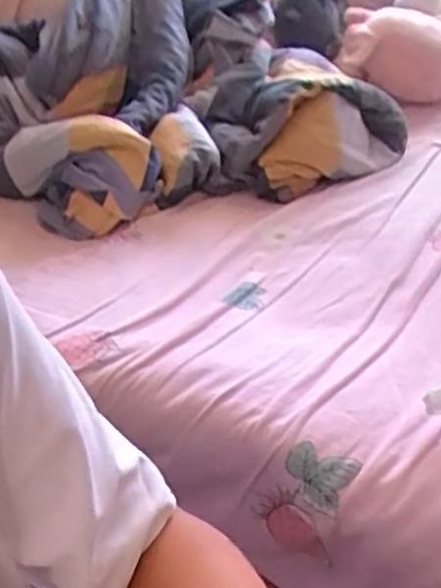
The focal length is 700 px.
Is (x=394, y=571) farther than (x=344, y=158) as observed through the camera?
No

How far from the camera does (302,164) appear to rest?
1203 mm

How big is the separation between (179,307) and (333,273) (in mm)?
226

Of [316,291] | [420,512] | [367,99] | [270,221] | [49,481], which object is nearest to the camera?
[49,481]

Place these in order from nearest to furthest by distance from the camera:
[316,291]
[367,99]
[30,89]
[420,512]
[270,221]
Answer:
[420,512]
[316,291]
[270,221]
[367,99]
[30,89]

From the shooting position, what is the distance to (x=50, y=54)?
1.42 meters

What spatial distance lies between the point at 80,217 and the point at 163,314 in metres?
0.30

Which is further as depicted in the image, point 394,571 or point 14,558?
point 394,571

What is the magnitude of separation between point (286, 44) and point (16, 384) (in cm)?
142.1

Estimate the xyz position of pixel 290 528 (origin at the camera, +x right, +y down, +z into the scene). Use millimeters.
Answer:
(74, 246, 720)

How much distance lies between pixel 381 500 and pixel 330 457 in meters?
0.07

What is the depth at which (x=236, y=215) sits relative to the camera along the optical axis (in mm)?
1168

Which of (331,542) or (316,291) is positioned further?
(316,291)

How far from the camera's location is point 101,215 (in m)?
1.16

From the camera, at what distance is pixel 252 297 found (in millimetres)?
965

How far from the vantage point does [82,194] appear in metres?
1.16

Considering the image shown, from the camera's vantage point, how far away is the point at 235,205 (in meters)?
1.20

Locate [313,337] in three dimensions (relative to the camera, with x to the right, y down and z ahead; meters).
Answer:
(0.117, 0.056, 0.893)

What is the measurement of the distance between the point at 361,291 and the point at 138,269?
33.3 centimetres

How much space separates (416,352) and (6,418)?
0.67 m

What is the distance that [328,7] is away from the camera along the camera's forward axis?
1.61 meters

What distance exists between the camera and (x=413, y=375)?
798mm

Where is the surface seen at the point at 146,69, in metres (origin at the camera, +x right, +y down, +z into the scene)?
(-0.148, -0.439, 1.409)
